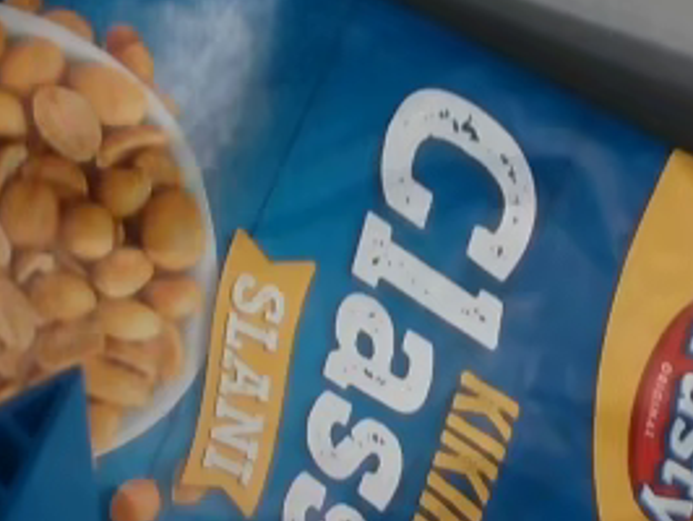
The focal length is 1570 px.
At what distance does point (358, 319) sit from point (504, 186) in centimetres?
3.5

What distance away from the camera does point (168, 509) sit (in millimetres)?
299

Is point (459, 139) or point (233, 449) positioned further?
point (233, 449)

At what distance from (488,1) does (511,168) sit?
0.03 meters

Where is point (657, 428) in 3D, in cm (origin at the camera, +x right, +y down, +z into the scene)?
(5.5, 2.9, 27.3)

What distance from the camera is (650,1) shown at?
0.28 metres

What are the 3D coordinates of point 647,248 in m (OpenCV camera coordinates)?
(0.051, -0.002, 0.266)

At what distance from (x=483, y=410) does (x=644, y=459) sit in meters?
0.03

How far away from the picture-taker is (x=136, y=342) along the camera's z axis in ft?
0.94

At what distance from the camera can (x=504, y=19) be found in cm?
27.9

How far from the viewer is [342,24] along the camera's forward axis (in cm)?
26.8

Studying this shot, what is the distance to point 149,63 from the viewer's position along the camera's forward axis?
10.68 inches

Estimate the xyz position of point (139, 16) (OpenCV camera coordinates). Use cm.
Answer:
(-3.4, -4.0, 26.9)

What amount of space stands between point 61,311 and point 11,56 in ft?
0.15

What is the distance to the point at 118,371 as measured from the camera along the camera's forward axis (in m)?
0.29

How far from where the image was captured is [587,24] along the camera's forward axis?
0.913 feet

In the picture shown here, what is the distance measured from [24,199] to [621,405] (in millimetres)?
110

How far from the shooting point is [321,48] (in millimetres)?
268
